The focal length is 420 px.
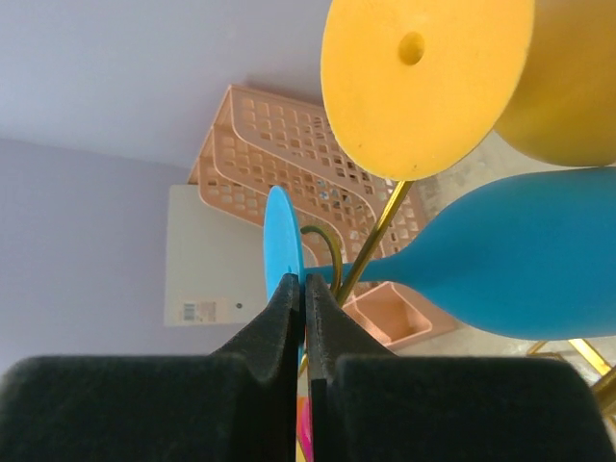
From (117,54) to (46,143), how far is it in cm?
36.0

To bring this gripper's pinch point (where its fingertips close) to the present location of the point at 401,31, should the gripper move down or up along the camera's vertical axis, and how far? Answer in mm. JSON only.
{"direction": "up", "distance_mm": 75}

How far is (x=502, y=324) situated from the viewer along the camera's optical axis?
0.555ft

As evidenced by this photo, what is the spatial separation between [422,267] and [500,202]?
0.137 feet

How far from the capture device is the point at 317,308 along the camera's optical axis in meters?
0.106

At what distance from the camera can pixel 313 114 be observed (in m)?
0.583

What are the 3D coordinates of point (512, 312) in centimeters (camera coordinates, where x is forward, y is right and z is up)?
(16.4, 8.1, -3.2)

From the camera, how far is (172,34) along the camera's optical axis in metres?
0.466

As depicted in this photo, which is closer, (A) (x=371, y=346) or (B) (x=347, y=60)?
(A) (x=371, y=346)

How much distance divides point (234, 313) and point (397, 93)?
0.562 m

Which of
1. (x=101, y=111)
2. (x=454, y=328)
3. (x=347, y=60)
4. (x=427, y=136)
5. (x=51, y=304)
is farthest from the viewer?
(x=51, y=304)

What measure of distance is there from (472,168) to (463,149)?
45.6cm

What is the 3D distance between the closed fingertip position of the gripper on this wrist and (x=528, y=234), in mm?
88

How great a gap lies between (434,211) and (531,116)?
1.355ft

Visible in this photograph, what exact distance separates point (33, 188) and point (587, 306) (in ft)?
2.802

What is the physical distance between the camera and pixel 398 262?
16.6cm

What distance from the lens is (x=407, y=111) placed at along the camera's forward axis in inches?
4.64

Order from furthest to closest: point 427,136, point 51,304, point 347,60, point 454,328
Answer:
point 51,304, point 454,328, point 347,60, point 427,136

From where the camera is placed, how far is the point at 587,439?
3.0cm

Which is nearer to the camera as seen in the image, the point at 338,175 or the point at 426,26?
the point at 426,26

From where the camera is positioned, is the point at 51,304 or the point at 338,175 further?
the point at 51,304

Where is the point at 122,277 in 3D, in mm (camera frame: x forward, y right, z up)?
(798, -355, -90)

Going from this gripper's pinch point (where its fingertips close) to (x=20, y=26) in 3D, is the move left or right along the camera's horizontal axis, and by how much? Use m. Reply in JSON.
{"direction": "left", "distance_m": 0.313}

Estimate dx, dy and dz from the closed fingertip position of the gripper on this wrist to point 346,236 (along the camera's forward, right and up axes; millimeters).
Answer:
(469, 58, 10)

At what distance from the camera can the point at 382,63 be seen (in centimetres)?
12.5

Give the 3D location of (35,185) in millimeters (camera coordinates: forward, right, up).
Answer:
(756, -497, 83)

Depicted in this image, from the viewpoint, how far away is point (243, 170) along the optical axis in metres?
0.589
